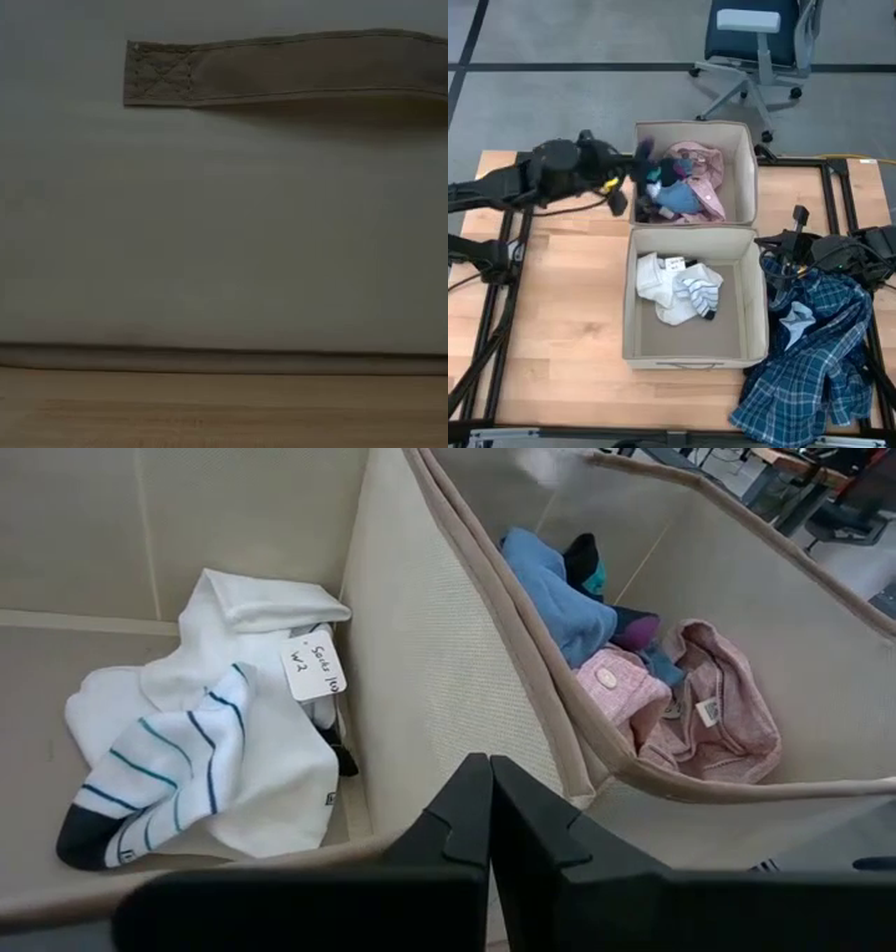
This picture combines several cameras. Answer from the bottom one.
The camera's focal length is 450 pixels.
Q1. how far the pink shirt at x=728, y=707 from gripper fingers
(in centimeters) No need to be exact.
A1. roughly 33 centimeters

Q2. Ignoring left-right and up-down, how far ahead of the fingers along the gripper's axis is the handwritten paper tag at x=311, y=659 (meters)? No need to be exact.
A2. roughly 0.21 meters

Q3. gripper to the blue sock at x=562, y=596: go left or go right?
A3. right

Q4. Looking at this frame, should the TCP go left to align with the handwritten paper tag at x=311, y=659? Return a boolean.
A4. true

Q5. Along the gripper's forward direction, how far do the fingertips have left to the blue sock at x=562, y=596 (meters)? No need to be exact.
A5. roughly 0.23 meters

